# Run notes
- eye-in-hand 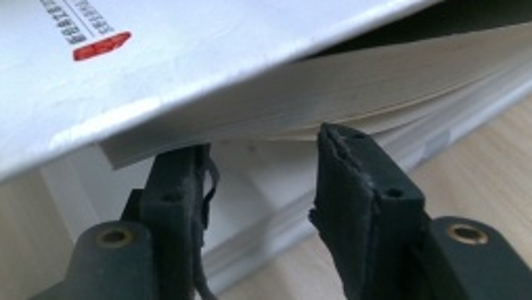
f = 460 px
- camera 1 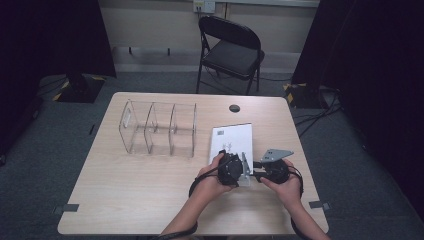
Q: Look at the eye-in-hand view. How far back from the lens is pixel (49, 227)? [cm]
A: 14.1
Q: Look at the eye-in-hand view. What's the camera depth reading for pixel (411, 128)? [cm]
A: 16.7
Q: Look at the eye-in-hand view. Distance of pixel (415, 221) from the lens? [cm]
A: 7.4
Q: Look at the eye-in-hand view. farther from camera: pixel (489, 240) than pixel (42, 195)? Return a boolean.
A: False
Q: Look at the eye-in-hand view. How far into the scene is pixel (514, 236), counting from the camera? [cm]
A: 16.0
